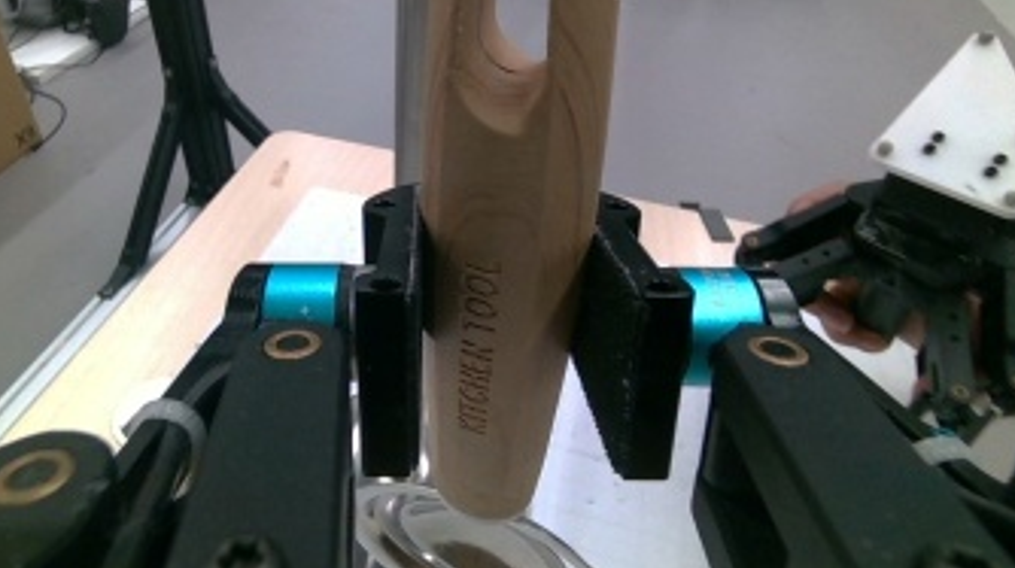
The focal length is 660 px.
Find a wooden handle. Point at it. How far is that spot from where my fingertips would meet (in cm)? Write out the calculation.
Where the fingertips would meet: pixel (488, 253), depth ≈ 11.4 cm
Wooden handle: pixel (515, 138), depth ≈ 8.3 cm
Forward = object depth − fingertip depth = 8.3 − 11.4 = -3.1 cm
Right of the fingertips ≈ 0.1 cm
Down from the fingertips ≈ -1.6 cm
Straight-line distance = √(forward² + right² + down²) = √((-3.1)² + 0.1² + (-1.6)²) = 3.5 cm
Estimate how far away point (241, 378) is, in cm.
6.5
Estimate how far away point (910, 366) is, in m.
0.483
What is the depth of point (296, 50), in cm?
214.5
